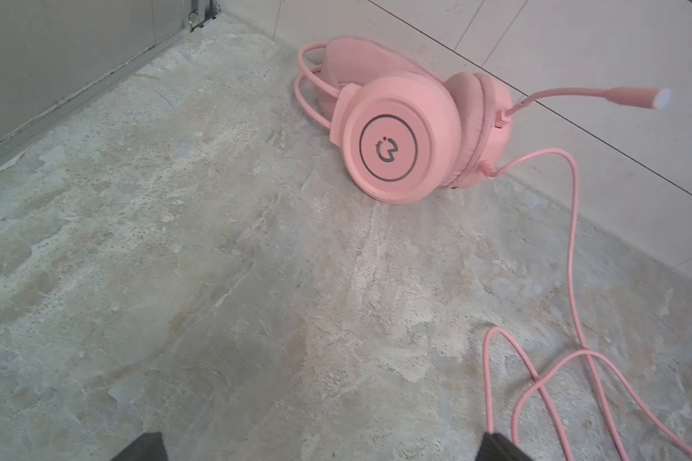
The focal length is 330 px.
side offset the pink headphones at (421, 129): 8.0 cm to the right
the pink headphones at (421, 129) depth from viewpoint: 25.4 cm
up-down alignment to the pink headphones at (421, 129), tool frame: 5.6 cm up
